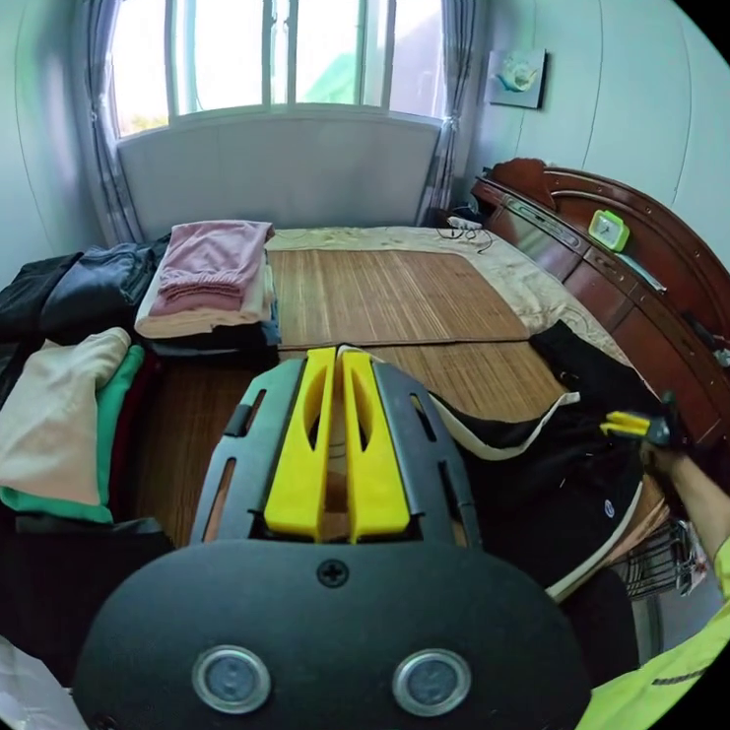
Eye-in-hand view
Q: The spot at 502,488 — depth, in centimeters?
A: 61.4 cm.
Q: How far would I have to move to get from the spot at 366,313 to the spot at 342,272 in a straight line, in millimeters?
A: 316 mm.
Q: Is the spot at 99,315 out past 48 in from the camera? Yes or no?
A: No.
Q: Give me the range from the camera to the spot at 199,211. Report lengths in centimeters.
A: 187.5 cm.
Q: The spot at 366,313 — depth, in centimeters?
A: 102.6 cm.
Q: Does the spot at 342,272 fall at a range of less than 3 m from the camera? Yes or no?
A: Yes.
